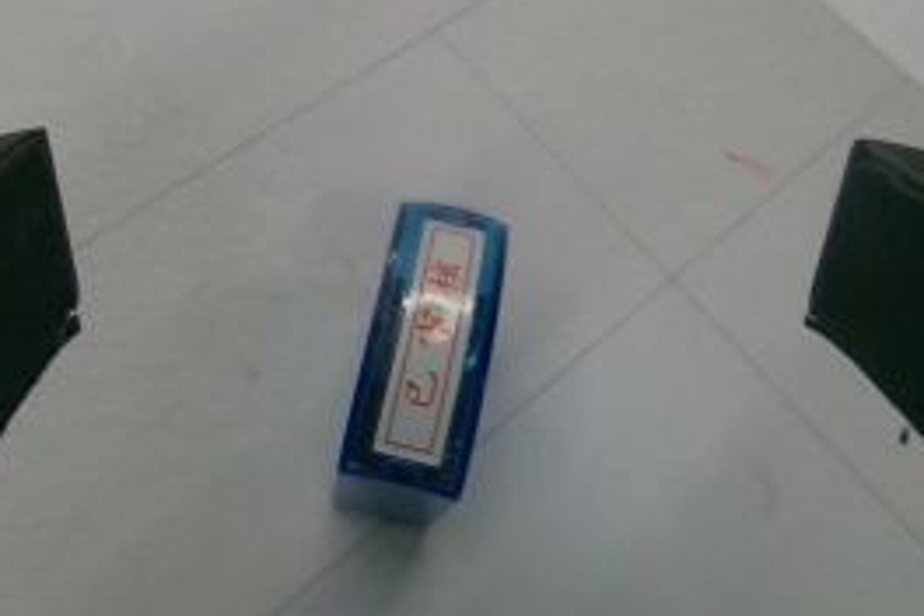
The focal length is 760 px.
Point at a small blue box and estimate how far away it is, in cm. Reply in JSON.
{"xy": [425, 362], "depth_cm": 11.4}
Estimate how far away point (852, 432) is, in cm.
17.1
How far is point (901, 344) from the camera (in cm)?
7.8
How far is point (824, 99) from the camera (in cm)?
20.7
